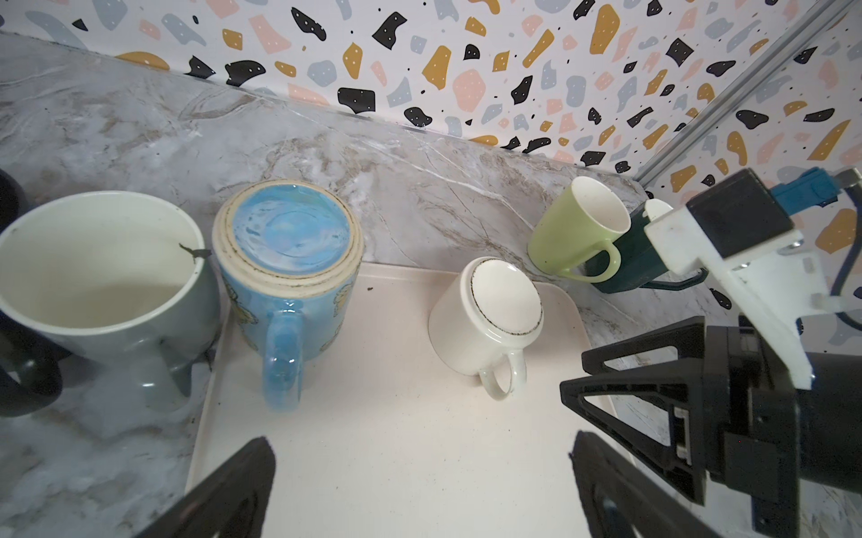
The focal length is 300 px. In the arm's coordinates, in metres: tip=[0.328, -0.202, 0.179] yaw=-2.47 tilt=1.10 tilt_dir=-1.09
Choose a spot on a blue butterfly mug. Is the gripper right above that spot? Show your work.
Blue butterfly mug: at (288, 243)
Where the gripper would land: (348, 480)
Error right in the image ≈ -0.065 m
Error up in the image ≈ 0.101 m
Image right, in the arm's axes = (cos(yaw), sin(yaw)) = (cos(-2.47), sin(-2.47)) = (-0.783, -0.622)
Image up, in the arm's axes = (-sin(yaw), cos(yaw)) = (0.622, -0.783)
Move = error right × image right + error up × image up = -0.065 × (-0.783, -0.622) + 0.101 × (0.622, -0.783) = (0.114, -0.039) m
Goal = tip + move = (0.328, -0.202) + (0.114, -0.039) = (0.442, -0.241) m
Distance to move = √(0.114² + (-0.039)²) = 0.120 m
Lined up (within 0.02 m)? 0.120 ≥ 0.02, so no
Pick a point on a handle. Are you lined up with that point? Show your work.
Handle: at (283, 357)
Where the gripper would land: (348, 480)
Error right in the image ≈ -0.055 m
Error up in the image ≈ 0.048 m
Image right, in the arm's axes = (cos(yaw), sin(yaw)) = (cos(-2.47), sin(-2.47)) = (-0.783, -0.622)
Image up, in the arm's axes = (-sin(yaw), cos(yaw)) = (0.622, -0.783)
Move = error right × image right + error up × image up = -0.055 × (-0.783, -0.622) + 0.048 × (0.622, -0.783) = (0.073, -0.003) m
Goal = tip + move = (0.328, -0.202) + (0.073, -0.003) = (0.401, -0.205) m
Distance to move = √(0.073² + (-0.003)²) = 0.073 m
Lined up (within 0.02 m)? 0.073 ≥ 0.02, so no
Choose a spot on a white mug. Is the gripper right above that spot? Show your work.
White mug: at (106, 284)
Where the gripper would land: (348, 480)
Error right in the image ≈ -0.175 m
Error up in the image ≈ 0.095 m
Image right, in the arm's axes = (cos(yaw), sin(yaw)) = (cos(-2.47), sin(-2.47)) = (-0.783, -0.622)
Image up, in the arm's axes = (-sin(yaw), cos(yaw)) = (0.622, -0.783)
Move = error right × image right + error up × image up = -0.175 × (-0.783, -0.622) + 0.095 × (0.622, -0.783) = (0.196, 0.034) m
Goal = tip + move = (0.328, -0.202) + (0.196, 0.034) = (0.524, -0.168) m
Distance to move = √(0.196² + 0.034²) = 0.199 m
Lined up (within 0.02 m)? 0.199 ≥ 0.02, so no
